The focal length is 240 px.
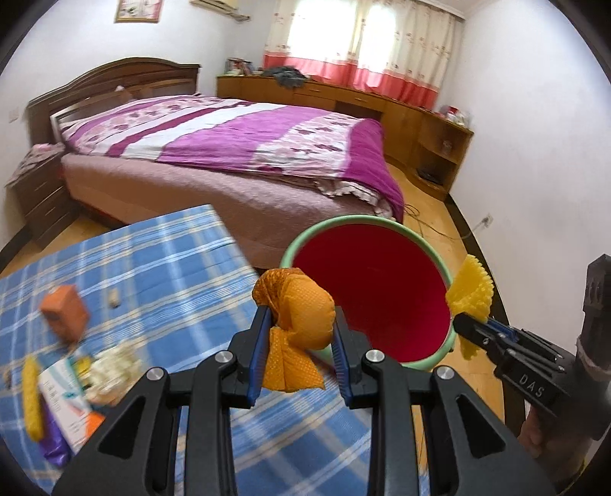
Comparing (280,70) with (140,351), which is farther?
(280,70)

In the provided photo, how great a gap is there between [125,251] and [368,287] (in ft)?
1.331

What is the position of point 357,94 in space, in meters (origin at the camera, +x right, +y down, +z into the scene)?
(0.648, -1.889, 2.285)

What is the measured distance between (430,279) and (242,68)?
3.572m

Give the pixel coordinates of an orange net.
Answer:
(296, 324)

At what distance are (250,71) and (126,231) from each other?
336.8cm

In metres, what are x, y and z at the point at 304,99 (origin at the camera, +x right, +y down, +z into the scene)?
(0.025, -1.895, 2.457)

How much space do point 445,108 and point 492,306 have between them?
224.5 cm

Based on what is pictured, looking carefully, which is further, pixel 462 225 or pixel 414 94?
pixel 414 94

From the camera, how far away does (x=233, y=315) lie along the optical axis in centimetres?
23.8

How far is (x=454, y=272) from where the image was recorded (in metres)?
1.245

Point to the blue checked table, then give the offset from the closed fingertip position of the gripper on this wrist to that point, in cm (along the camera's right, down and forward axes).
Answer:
(160, 267), offset (-18.6, -1.5, 13.6)

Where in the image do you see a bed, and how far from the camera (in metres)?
(236, 141), 0.752 metres

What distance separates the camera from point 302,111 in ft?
5.358

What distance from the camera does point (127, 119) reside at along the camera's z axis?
112.3 centimetres

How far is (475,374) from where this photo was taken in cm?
74.3

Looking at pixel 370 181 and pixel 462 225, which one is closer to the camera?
pixel 370 181

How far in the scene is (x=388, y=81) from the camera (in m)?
2.292

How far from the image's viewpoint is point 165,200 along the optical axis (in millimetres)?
728

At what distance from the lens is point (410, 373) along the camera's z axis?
66 mm
